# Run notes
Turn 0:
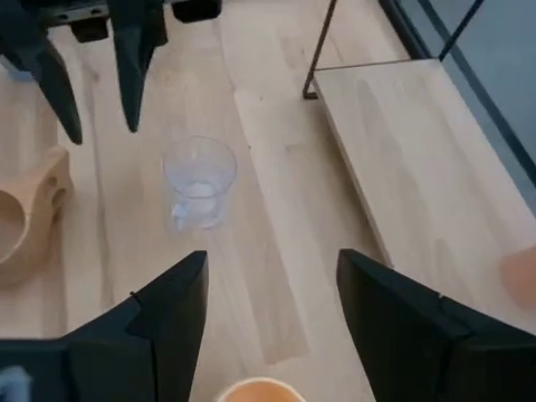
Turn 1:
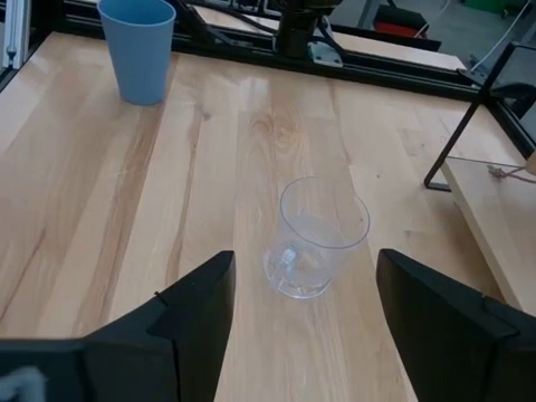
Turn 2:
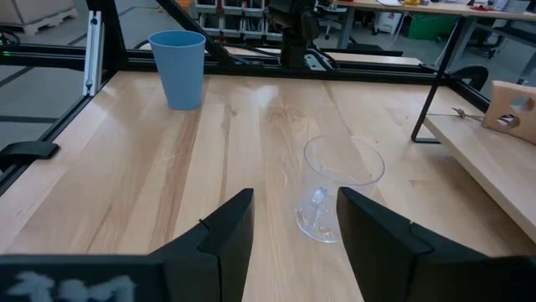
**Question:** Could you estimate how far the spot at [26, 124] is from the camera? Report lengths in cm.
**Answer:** Roughly 175.2 centimeters from the viewpoint.

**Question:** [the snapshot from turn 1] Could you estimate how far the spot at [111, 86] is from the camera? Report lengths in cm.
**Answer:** Roughly 46.4 centimeters from the viewpoint.

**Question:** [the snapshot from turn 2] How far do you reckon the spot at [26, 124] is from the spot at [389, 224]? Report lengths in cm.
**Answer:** Roughly 234.1 centimeters in a straight line.

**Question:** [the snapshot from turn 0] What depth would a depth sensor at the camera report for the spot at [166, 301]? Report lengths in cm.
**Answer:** The spot at [166, 301] sits about 6.9 centimeters away.

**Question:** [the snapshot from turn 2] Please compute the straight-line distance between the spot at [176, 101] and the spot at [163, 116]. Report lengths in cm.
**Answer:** Looks like 3.3 centimeters.

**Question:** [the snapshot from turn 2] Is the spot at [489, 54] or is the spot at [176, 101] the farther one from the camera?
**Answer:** The more distant is the spot at [489, 54].

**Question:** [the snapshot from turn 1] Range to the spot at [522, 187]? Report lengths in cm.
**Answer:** 41.3 centimeters or so.

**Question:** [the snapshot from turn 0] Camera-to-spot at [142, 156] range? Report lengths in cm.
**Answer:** It's roughly 43.6 centimeters from the lens.

